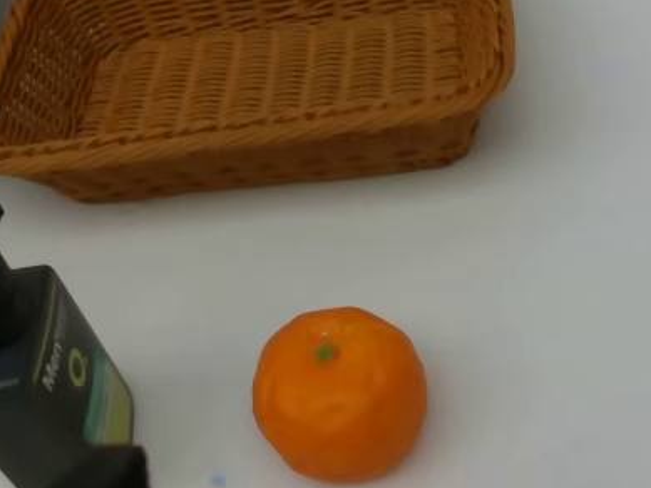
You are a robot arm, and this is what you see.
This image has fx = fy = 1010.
Operator: More than 2 inches wide: is that true of the fruit seen at <340, 388>?
Robot: Yes.
Operator: Tell me the distance between the camera and the fruit seen at <340, 388>. Measure in inches.
Robot: 15.4
